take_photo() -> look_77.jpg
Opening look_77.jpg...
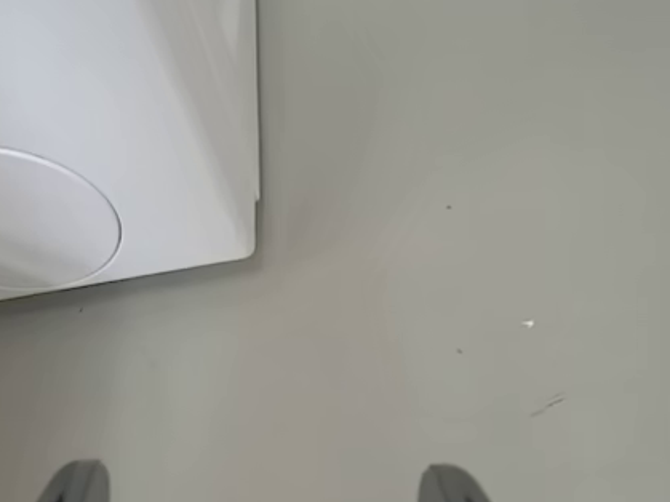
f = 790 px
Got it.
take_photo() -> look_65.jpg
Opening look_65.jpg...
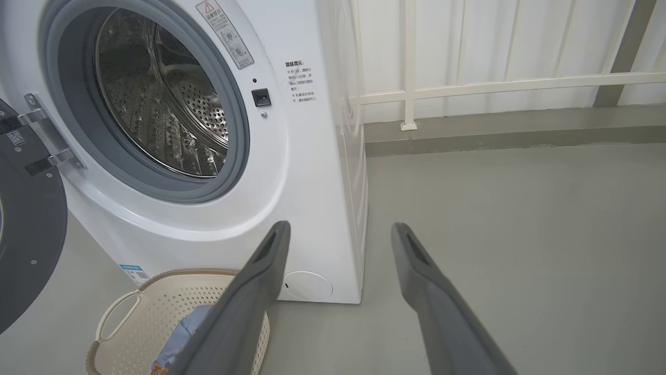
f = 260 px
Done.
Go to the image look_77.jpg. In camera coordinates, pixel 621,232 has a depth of 37.9 centimeters.
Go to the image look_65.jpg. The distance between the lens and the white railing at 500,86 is 97.1 centimeters.
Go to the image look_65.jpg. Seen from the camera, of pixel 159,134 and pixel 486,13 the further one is pixel 486,13.
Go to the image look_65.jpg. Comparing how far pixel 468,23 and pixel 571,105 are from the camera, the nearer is pixel 468,23.
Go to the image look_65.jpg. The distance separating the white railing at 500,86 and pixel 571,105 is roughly 39.0 centimeters.
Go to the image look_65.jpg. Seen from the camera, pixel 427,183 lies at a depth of 89.7 centimeters.
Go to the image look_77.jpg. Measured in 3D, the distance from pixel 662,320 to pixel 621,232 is 4.7 centimeters.
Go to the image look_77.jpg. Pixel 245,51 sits 42.2 centimeters from the camera.
